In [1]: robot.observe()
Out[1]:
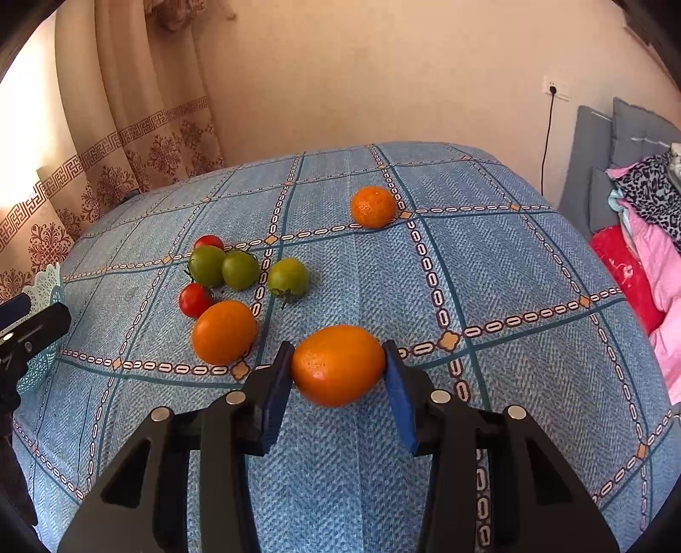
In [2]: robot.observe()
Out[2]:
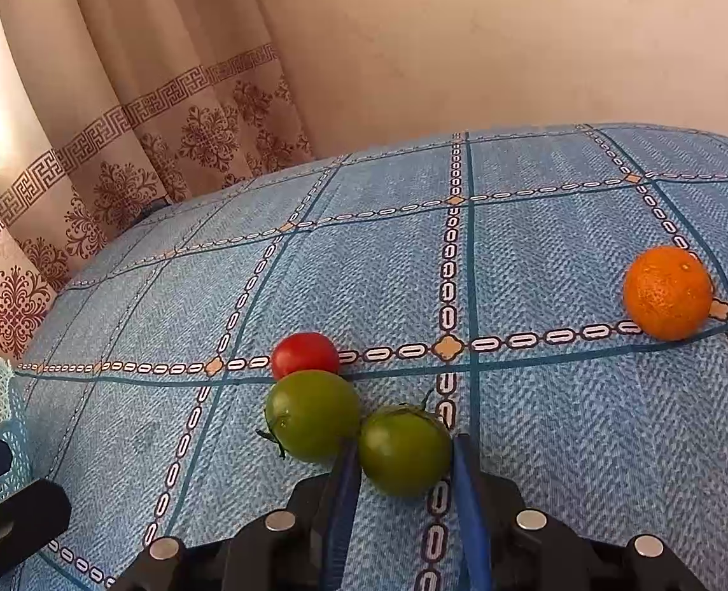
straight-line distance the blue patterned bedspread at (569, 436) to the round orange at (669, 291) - 6.5 centimetres
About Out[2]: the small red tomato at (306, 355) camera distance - 15.7 centimetres
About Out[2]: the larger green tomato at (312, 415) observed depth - 12.6 centimetres
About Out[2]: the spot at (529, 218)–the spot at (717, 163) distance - 18.7 centimetres
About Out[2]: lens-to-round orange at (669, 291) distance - 11.1 centimetres
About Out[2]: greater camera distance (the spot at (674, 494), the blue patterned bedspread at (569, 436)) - The blue patterned bedspread at (569, 436)
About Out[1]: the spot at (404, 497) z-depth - 8.6 centimetres
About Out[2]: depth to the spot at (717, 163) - 20.0 centimetres
